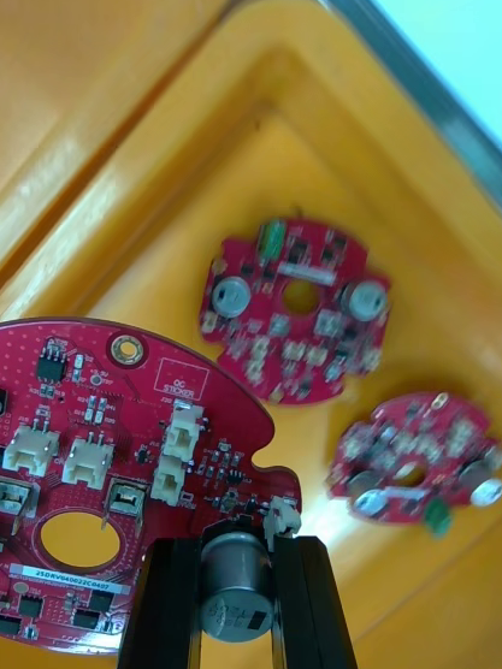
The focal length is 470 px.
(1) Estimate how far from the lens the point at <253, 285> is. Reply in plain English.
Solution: Close to 22.7 centimeters.
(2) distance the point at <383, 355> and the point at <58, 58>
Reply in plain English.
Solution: Best guess: 20.7 centimeters.
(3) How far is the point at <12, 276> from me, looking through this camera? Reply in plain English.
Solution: Around 16.1 centimeters.
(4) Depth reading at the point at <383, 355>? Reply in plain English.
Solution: Its depth is about 25.0 centimeters.
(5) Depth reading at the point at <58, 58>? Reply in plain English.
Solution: 19.8 centimeters or so.
